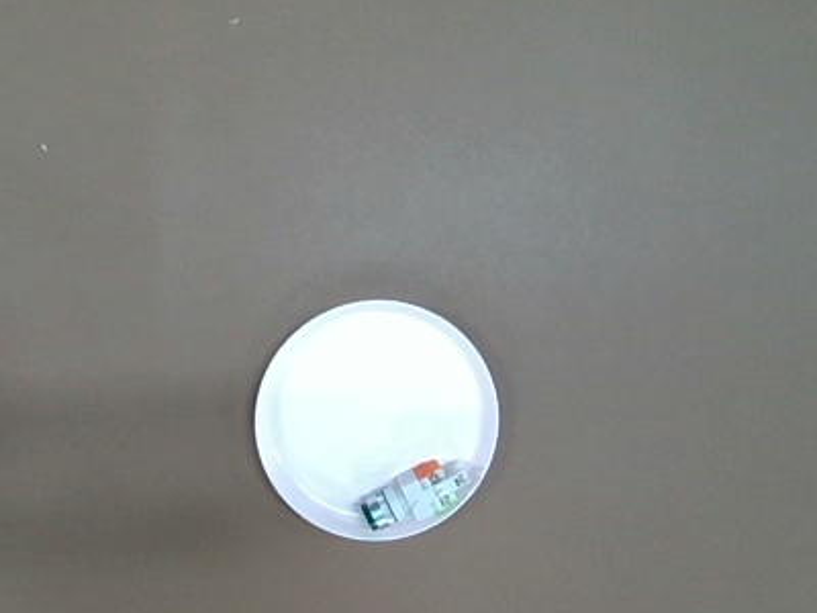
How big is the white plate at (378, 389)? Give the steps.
Real size ≈ 18.2 cm
Edges: (256, 420), (497, 420)
Apparent size = 497 - 256 = 241 px
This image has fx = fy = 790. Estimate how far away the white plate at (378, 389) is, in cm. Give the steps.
Depth = focal length * real size / apparent size = 790 * 18.2 / 241 = 59.7 cm
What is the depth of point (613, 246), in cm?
58.8
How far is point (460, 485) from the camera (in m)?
0.599
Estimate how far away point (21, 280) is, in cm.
60.2
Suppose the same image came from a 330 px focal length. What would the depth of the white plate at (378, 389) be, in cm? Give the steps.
Depth = focal length * real size / apparent size = 330 * 18.2 / 241 = 24.9 cm
